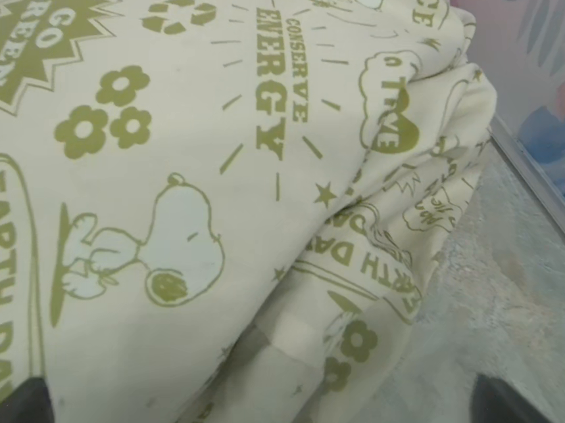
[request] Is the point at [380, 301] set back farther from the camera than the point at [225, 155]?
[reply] yes
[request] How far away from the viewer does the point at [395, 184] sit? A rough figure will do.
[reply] 19 centimeters
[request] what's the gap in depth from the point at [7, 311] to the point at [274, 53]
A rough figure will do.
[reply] 2 centimeters
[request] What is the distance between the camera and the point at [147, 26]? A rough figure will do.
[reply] 16 centimeters
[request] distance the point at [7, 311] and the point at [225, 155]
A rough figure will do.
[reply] 8 centimeters
